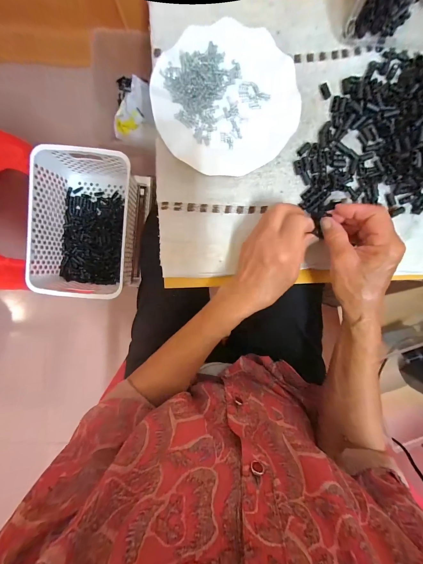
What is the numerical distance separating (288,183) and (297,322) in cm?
22.4

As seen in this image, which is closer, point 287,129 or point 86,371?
point 287,129

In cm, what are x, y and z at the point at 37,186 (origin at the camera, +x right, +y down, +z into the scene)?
(-37.5, -20.6, 52.5)

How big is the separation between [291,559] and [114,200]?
66.2 centimetres

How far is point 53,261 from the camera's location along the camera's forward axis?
0.588 metres

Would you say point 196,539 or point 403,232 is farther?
point 403,232

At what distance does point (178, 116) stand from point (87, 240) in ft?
1.343

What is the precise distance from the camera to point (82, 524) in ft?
0.521

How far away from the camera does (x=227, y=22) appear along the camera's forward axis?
30.8 cm

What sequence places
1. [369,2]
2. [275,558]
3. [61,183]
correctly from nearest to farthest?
[275,558]
[369,2]
[61,183]

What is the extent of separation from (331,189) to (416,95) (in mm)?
154

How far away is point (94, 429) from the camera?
0.261 meters

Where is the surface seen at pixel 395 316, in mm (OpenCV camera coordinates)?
(527, 99, 700)

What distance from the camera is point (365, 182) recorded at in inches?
13.31

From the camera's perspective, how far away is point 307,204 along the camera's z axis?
33.8cm

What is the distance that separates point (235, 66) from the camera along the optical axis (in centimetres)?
32.2

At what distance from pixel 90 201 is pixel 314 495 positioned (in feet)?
2.253

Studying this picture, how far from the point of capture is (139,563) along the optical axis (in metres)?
0.153

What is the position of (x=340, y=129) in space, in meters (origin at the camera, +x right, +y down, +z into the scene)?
(0.176, -0.208, 0.332)

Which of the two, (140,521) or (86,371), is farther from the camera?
(86,371)

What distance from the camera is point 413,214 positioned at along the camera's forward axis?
34.5 cm

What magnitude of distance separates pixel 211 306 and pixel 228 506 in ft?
0.627

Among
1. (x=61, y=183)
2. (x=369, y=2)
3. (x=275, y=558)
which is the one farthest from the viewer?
(x=61, y=183)
